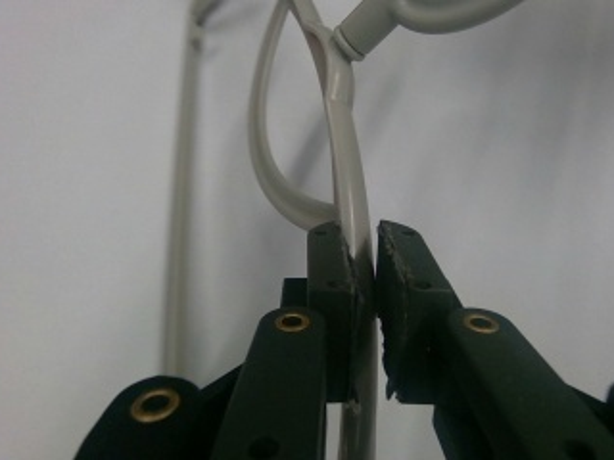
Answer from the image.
- range to point (327, 250): 9.0 centimetres
- closer to camera (point (81, 292) vs point (580, 102)): point (81, 292)
- point (54, 37) depth from viewpoint: 28.2 centimetres
- measured distance point (486, 142) to point (584, 18): 12.6 centimetres
- sensor-to-point (71, 140) distance: 23.4 centimetres
- point (486, 142) camera range: 21.1 centimetres
- viewer distance to point (584, 18): 25.2 centimetres
- point (54, 37) / point (580, 102) distance: 32.8 centimetres
